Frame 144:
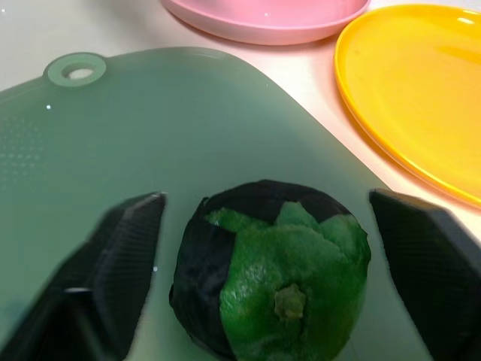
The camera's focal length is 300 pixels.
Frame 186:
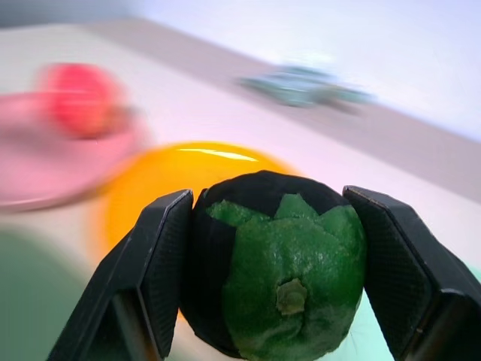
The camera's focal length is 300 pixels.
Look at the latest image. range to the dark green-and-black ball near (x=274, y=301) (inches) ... 2.7
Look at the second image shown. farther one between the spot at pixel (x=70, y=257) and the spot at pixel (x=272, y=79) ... spot at pixel (x=272, y=79)
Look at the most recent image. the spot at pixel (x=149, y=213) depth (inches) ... 3.0
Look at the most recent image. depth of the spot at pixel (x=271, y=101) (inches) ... 19.1
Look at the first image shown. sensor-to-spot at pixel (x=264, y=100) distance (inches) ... 7.4
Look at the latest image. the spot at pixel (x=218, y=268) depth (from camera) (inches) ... 2.9
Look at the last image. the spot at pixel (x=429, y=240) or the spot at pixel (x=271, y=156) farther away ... spot at pixel (x=271, y=156)
